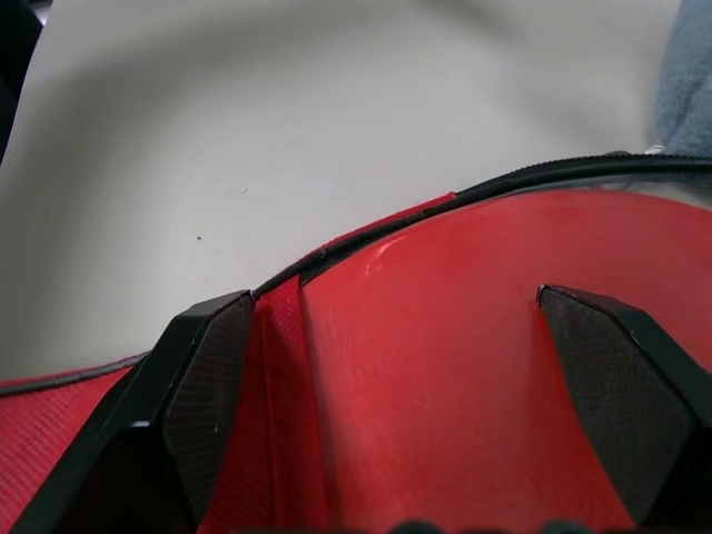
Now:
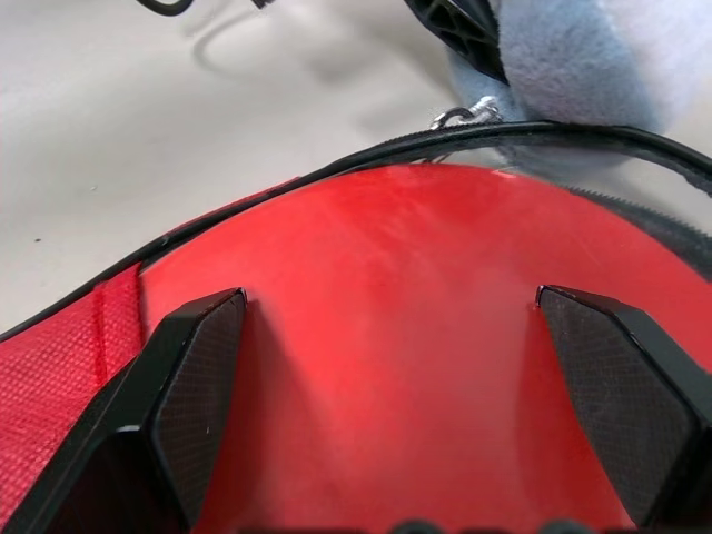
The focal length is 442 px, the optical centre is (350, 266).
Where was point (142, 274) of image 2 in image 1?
[304, 287]
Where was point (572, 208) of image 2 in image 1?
out of view
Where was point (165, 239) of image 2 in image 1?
[322, 253]
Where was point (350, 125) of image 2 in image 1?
[491, 146]
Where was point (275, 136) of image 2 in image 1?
[413, 153]
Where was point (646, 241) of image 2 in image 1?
out of view
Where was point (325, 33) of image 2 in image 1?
[466, 48]
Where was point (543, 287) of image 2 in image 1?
on the gripper
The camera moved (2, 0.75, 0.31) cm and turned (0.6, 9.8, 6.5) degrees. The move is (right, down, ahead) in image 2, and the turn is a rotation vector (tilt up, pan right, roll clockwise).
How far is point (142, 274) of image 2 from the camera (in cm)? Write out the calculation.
Same point in image 1: (304, 287)
Lens distortion: small
Without the rotation = (304, 287) rotated by (-0.6, -9.8, -6.5) degrees = (229, 302)
Shift in x = 229 - 142 = 87 px
Pixels from centre = 229 - 350 = -121 px
Depth = (focal length * move right - pixels from centre * move ahead) / shift = (442 * 2 - (-121) * 0.31) / 87 = (884 - (-37.51)) / 87 = 921.51 / 87 = 10.6 cm
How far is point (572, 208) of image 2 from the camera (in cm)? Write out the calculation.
Same point in image 1: out of view, so can't triangulate
Depth: about 11.5 cm
